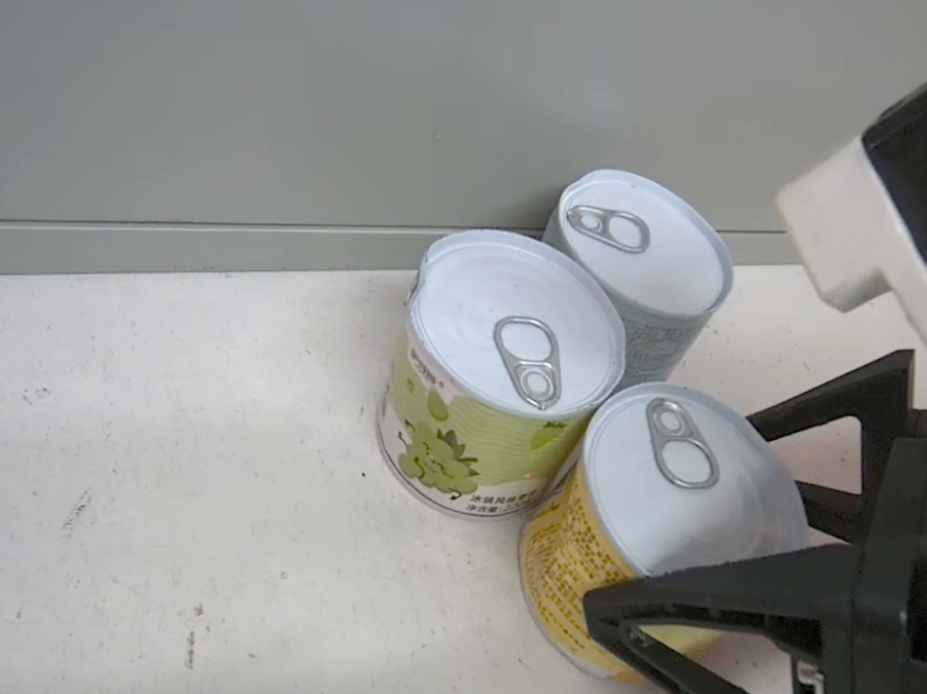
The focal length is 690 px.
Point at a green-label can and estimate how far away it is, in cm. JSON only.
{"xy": [508, 363], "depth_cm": 21.4}
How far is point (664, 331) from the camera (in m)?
0.256
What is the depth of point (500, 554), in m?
0.248
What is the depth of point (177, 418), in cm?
23.7
